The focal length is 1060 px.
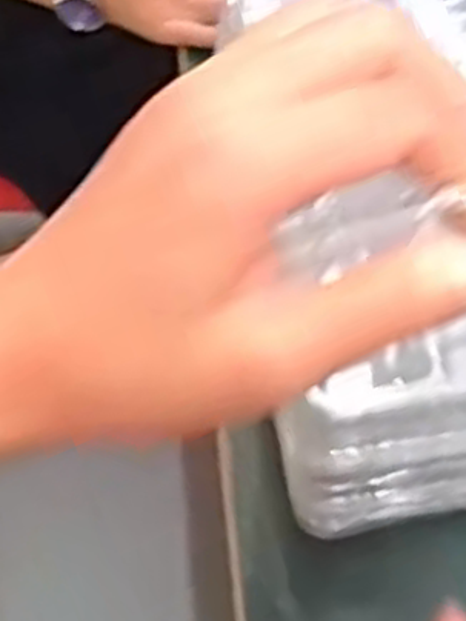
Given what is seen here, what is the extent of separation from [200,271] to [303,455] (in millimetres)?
193

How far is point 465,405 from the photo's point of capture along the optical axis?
399 millimetres

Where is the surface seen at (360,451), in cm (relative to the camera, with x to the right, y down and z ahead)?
(5.0, 5.4, 41.2)

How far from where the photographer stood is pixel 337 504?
0.45 metres

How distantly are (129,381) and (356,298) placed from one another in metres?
0.05

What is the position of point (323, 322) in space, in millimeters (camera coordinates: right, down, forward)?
(21, 3, 242)

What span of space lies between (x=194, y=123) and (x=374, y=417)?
19.3 centimetres

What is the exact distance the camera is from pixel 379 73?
0.24 meters

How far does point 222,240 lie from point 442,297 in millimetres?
54

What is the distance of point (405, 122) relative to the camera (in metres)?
0.23

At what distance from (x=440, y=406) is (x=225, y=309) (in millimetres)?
184

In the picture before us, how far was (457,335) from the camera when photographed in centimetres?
41.3

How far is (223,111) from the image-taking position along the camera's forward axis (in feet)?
0.77

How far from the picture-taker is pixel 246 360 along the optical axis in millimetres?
240

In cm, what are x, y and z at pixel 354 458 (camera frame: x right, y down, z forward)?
(4.8, 5.7, 41.5)

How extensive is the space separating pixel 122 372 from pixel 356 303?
0.06 metres

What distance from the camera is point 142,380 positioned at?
0.24m

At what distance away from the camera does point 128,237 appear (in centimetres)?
23.3
